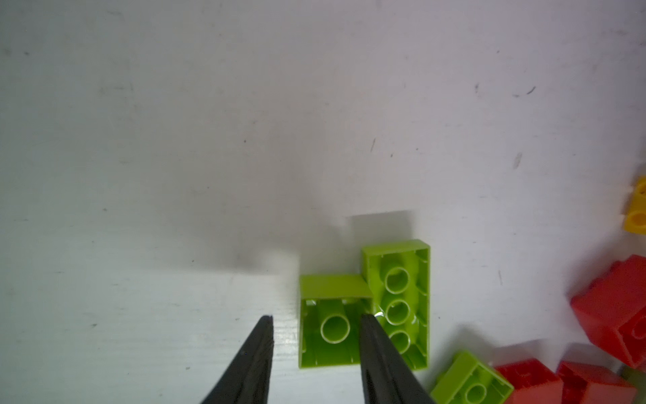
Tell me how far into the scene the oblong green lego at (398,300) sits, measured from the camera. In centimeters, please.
Roughly 11 centimeters.
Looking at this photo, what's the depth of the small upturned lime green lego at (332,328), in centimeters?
Roughly 10 centimeters.
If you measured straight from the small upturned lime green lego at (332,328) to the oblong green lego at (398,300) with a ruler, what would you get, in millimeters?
They're about 35 millimeters apart.
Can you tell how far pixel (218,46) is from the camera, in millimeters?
Roughly 98 millimeters from the viewpoint.
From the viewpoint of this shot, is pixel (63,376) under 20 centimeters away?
Yes.
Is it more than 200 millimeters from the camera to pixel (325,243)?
No.
